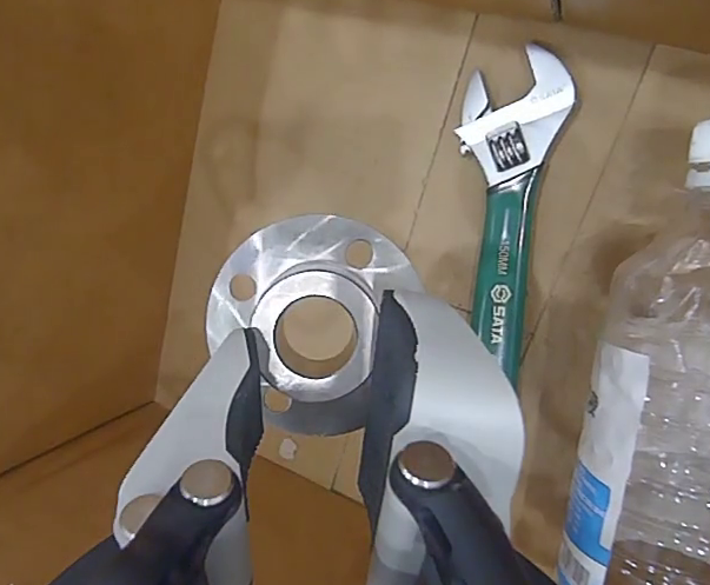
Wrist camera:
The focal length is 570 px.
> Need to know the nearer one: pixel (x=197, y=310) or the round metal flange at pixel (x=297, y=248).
the round metal flange at pixel (x=297, y=248)
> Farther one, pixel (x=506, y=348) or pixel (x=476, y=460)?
pixel (x=506, y=348)
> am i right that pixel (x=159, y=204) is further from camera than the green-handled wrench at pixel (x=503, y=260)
yes
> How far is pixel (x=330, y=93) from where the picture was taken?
24.3 cm
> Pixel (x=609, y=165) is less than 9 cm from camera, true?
no
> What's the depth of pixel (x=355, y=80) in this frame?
23.8 cm
